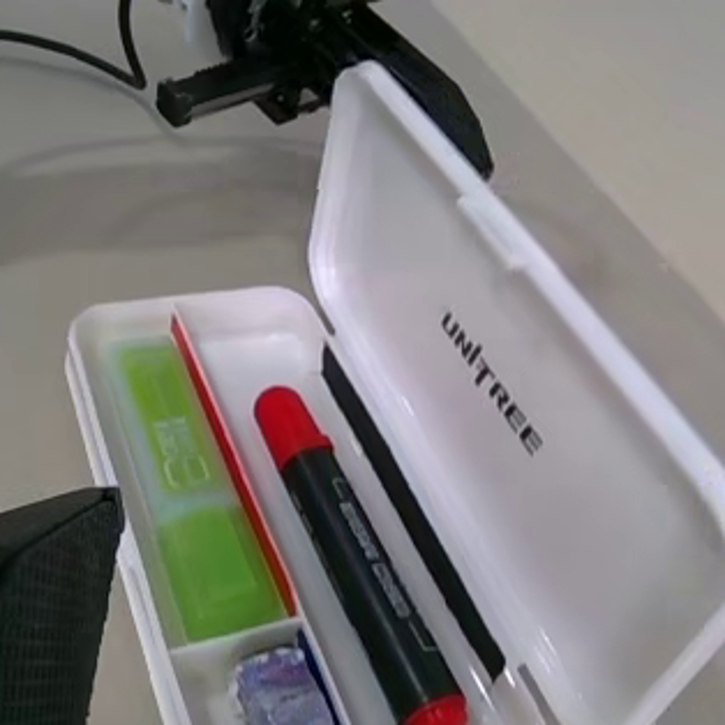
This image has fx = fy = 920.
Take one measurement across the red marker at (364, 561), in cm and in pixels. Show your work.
Real size ≈ 1.7 cm
Edges: (331, 579), (384, 552)
Size in pixels = √((384 - 331)² + (579 - 552)²) = 59 px
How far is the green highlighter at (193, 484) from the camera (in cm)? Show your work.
Real size ≈ 2.5 cm
Edges: (146, 500), (227, 474)
Size in pixels = √((227 - 146)² + (500 - 474)²) = 85 px
Depth = focal length × real size / size in pixels = 920 × 2.5 / 85 = 27.1 cm
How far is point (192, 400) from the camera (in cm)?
29.7
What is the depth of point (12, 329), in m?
0.32
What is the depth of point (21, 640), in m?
0.07
